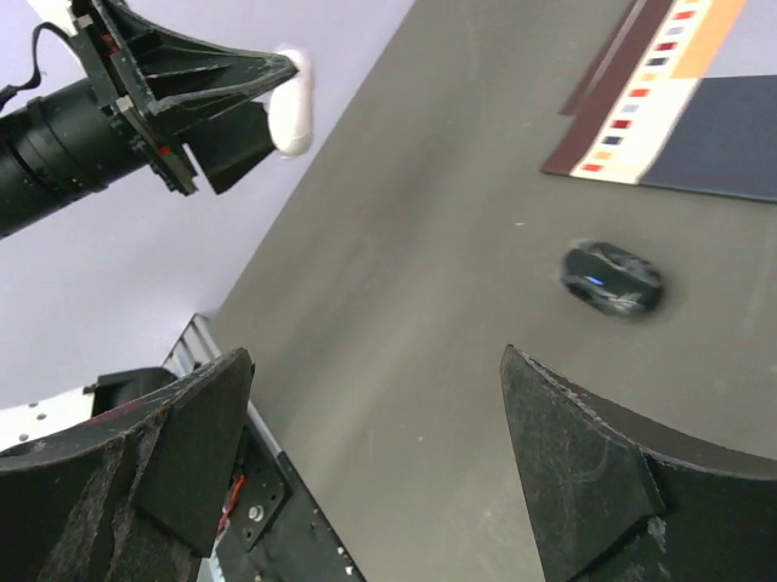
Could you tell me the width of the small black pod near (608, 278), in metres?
about 0.038 metres

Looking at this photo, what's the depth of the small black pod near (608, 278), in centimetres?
about 28.2 centimetres

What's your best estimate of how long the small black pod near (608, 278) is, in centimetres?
about 6.1 centimetres

